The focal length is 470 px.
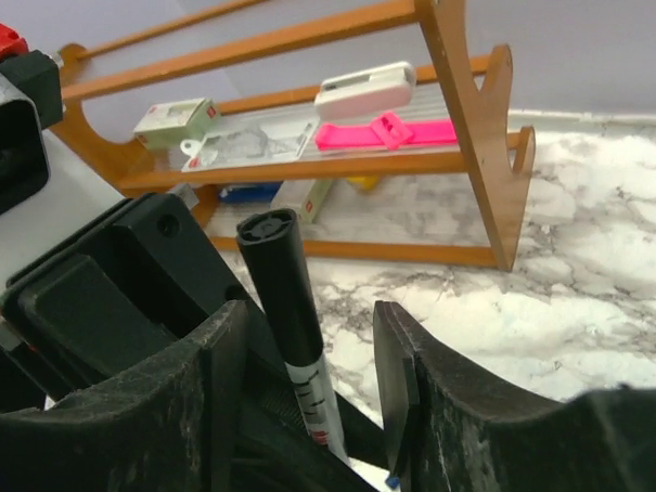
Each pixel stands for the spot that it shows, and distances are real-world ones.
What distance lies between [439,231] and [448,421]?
499 mm

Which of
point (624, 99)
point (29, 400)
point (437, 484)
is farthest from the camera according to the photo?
point (624, 99)

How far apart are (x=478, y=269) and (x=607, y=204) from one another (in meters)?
0.145

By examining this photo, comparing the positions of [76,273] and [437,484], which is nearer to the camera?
[437,484]

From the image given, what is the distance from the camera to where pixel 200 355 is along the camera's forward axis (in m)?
0.098

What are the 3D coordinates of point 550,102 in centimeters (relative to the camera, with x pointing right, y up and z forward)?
(27.8, 17.9, 58.3)

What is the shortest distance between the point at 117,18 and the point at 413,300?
627 millimetres

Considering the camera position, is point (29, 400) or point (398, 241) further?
point (398, 241)

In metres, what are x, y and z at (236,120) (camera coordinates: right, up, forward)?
(-0.114, 0.157, 0.592)

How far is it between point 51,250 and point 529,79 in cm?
57.7

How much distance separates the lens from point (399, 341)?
10.5cm

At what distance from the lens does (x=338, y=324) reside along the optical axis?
0.533 meters

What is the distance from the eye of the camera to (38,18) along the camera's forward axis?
2.134ft

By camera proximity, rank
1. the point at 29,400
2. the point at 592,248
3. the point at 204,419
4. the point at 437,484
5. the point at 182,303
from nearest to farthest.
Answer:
the point at 437,484
the point at 204,419
the point at 182,303
the point at 29,400
the point at 592,248

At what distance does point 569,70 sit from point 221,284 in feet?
1.762

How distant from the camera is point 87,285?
13.4cm

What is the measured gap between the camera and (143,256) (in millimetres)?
148

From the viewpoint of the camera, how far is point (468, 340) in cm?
45.3

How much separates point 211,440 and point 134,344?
4.9 centimetres

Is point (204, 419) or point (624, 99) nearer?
point (204, 419)

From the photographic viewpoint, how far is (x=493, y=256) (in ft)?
1.539

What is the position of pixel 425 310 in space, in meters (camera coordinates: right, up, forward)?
(0.103, -0.068, 0.494)

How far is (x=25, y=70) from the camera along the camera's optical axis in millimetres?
126
